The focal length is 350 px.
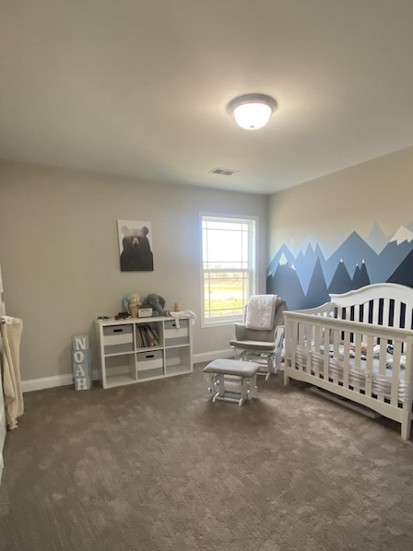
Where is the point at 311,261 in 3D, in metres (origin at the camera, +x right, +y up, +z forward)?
(1.32, 0.15, 4.36)

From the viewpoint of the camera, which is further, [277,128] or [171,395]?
[171,395]

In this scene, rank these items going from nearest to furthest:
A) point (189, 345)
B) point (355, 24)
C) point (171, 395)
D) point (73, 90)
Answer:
point (355, 24) → point (73, 90) → point (171, 395) → point (189, 345)

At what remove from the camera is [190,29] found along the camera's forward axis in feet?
5.62

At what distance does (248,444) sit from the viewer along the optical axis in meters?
2.38

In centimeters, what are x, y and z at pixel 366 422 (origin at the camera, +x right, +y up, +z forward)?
(132, -122, 269)

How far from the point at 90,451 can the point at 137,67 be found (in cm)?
243

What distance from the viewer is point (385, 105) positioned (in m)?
2.42

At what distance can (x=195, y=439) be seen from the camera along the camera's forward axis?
250 centimetres

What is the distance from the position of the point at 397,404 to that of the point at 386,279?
4.49 ft

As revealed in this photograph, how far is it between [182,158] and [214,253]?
1.56 m

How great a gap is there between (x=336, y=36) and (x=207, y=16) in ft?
2.00

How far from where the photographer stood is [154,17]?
165 centimetres

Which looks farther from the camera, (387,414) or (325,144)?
(325,144)

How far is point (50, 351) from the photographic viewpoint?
12.4 feet

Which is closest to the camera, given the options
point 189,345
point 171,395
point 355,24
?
point 355,24

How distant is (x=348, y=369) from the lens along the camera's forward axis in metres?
2.91

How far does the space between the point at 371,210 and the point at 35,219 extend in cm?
346

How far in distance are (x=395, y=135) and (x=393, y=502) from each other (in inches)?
108

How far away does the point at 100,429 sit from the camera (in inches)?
107

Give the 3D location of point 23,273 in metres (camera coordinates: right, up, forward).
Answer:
(-1.89, -0.01, 3.69)

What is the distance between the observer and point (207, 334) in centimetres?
469
